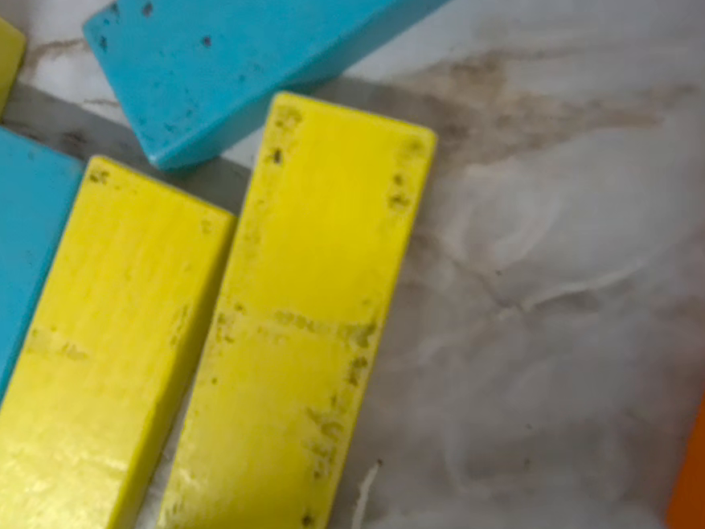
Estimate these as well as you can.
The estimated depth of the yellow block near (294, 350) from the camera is 9 cm.
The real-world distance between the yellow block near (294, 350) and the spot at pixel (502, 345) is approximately 4 cm.
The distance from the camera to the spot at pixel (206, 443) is 9 cm.
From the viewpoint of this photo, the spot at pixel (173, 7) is 10 cm away.
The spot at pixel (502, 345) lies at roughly 11 cm from the camera.
